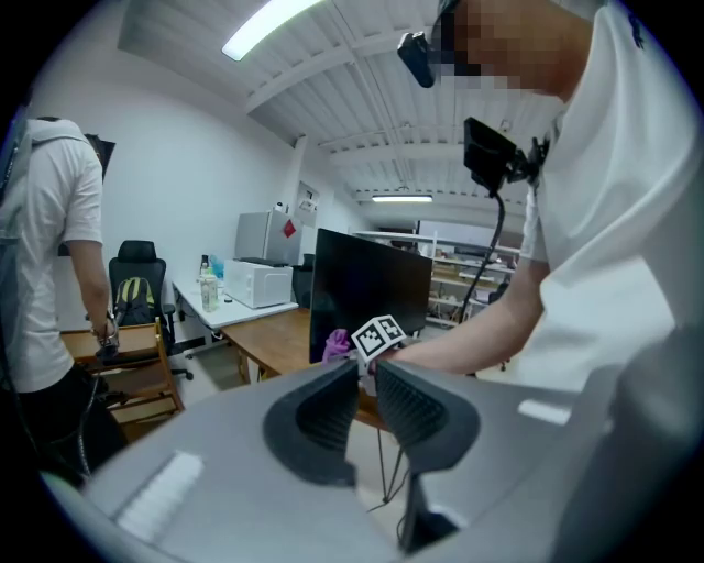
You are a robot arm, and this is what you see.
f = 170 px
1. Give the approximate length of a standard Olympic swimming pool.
A standard Olympic swimming pool is 50 metres long.
2. What margin of depth does the point at (x=296, y=158) have over the point at (x=234, y=179), in feet?
The camera's distance to the point at (x=296, y=158) is greater than its distance to the point at (x=234, y=179) by 1.7 ft.
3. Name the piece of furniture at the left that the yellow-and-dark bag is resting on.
It is a black office chair.
4. Tell which is farther away: the point at (x=385, y=124) or the point at (x=345, y=213).
Checking the point at (x=385, y=124) against the point at (x=345, y=213), the farther from the camera turns out to be the point at (x=345, y=213).
5. Quick one: the spot @ (x=336, y=345) or the spot @ (x=367, y=293), which is farther out from the camera?
Of the spot @ (x=367, y=293) and the spot @ (x=336, y=345), the more remote from the camera is the spot @ (x=367, y=293).
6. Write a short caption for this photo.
A fisheye view from a gripper shows two people in white T-shirts working in a bright room with desks and shelves.
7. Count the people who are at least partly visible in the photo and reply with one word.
Two
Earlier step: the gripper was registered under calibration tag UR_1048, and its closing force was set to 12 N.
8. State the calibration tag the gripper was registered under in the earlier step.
The gripper was registered under calibration tag UR_1048.
9. Distance from camera: which is greater, the point at (x=241, y=330) or the point at (x=267, y=230)?
Seen from the camera, of the point at (x=241, y=330) and the point at (x=267, y=230) the further one is the point at (x=267, y=230).
